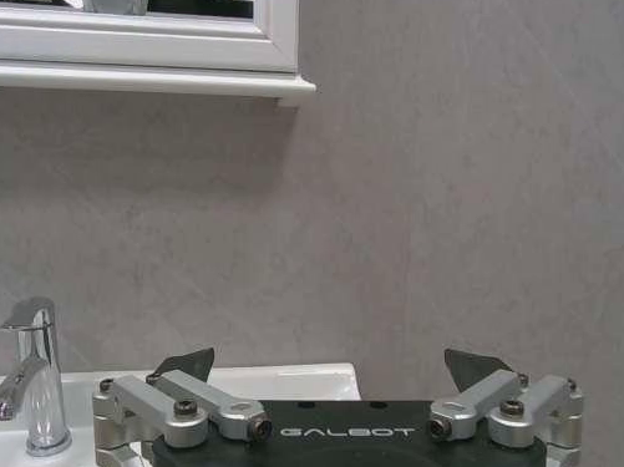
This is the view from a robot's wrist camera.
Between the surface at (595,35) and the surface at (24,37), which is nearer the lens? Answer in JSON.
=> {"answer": "surface at (24,37)"}
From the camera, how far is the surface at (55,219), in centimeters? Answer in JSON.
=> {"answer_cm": 55.1}
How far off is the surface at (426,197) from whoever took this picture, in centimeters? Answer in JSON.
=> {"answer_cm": 63.1}
